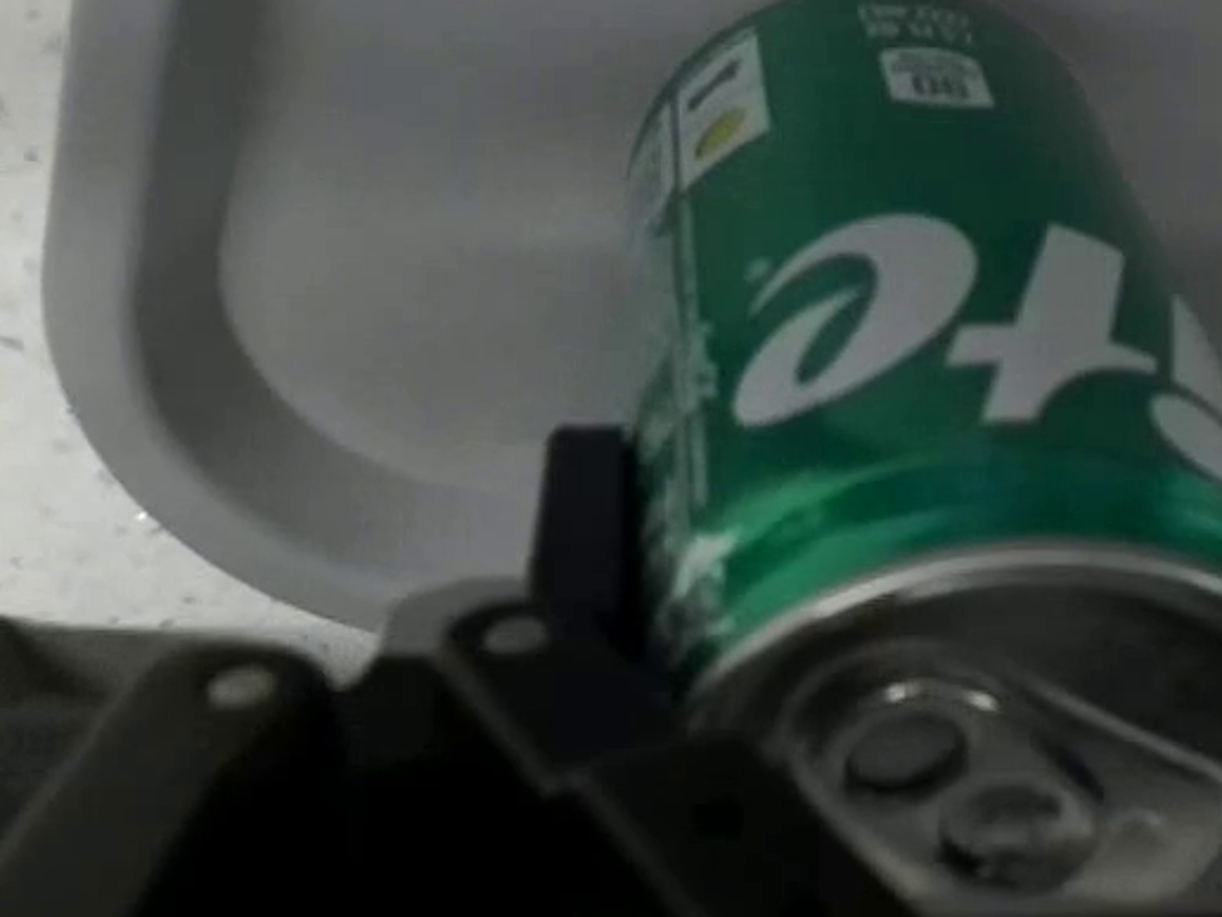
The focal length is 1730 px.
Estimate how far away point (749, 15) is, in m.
0.21
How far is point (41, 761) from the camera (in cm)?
24.1
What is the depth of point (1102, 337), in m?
0.14
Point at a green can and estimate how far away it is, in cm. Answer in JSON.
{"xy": [986, 584], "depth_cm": 12.5}
